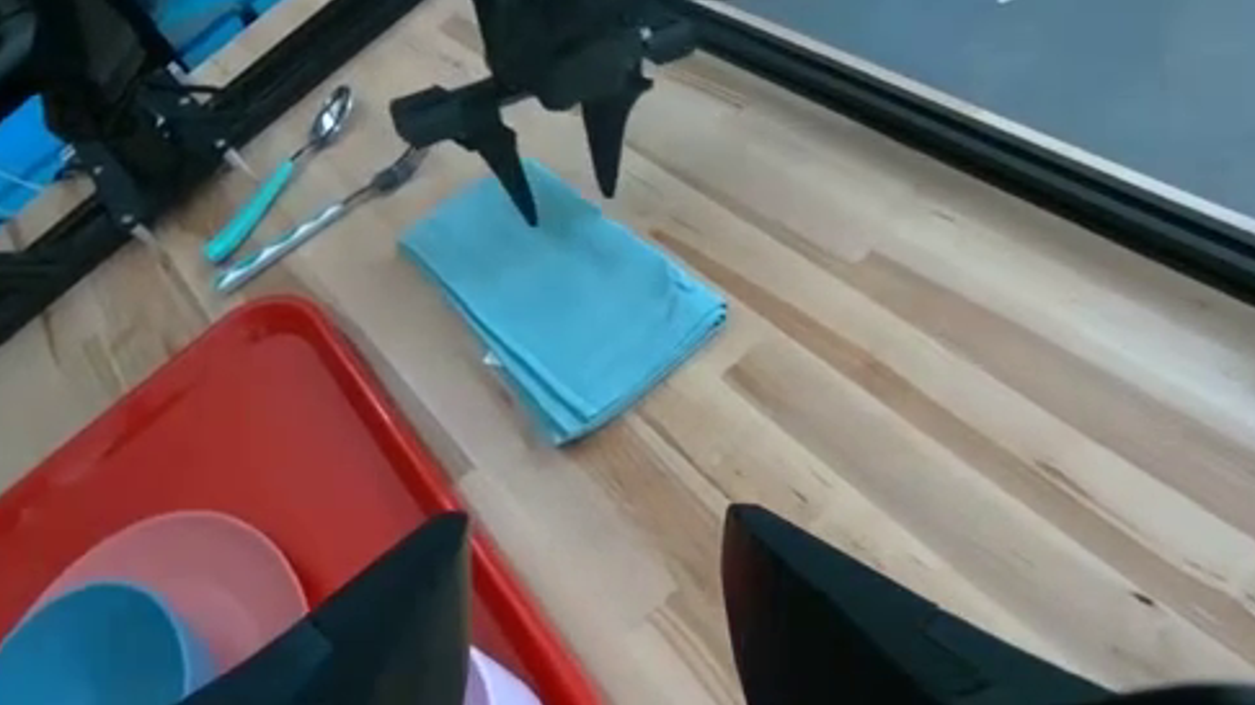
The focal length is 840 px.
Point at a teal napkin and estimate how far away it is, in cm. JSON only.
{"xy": [587, 313], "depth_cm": 50.6}
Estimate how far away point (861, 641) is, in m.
0.069
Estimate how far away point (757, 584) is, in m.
0.090
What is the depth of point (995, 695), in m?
0.059
